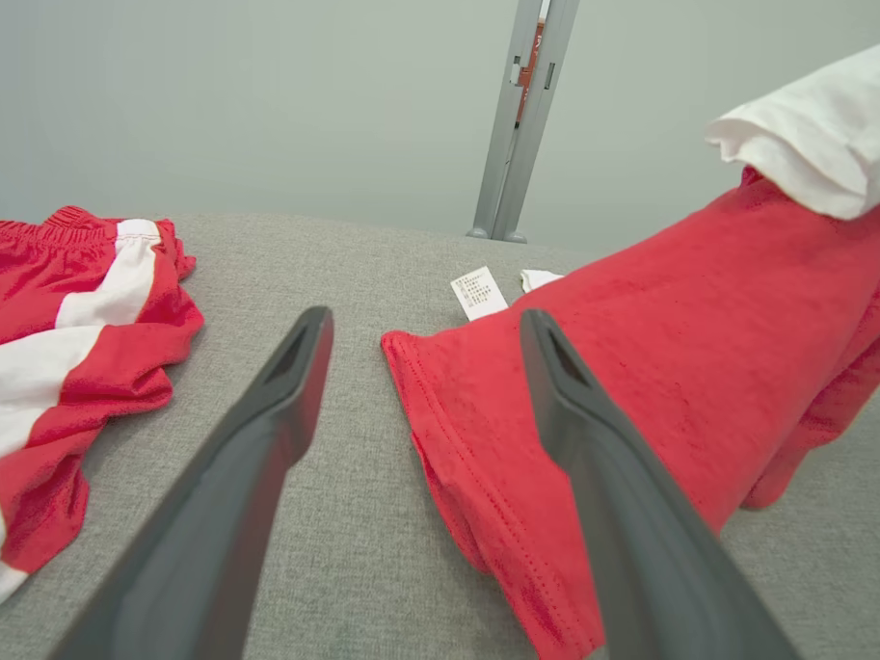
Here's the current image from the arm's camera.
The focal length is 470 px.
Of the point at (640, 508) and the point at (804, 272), the point at (804, 272) is lower.
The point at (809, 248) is 11.6 cm above the table.
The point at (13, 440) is 2.4 cm above the table.
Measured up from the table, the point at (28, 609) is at 0.0 cm.
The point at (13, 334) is 3.4 cm above the table.
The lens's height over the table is 18.7 cm.
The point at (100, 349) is 3.0 cm above the table.
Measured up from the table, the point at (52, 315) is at 3.7 cm.
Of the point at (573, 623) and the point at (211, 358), the point at (573, 623) is higher.
